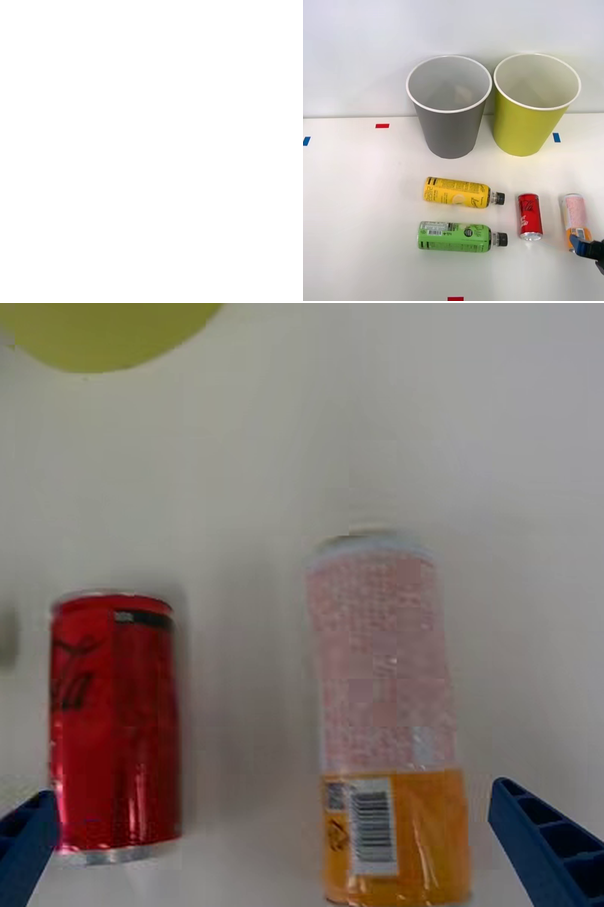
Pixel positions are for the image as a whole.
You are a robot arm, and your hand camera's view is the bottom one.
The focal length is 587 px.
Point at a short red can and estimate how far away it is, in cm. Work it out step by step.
Location: (118, 743)
Opposite edges: (115, 594), (115, 855)
Size in the image = 855 - 594 = 261 px
Real size ≈ 9.8 cm
Depth = focal length * real size / size in the image = 587 * 9.8 / 261 = 22.0 cm
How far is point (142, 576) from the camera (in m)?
0.290
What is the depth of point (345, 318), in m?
0.298
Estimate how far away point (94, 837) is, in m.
0.211
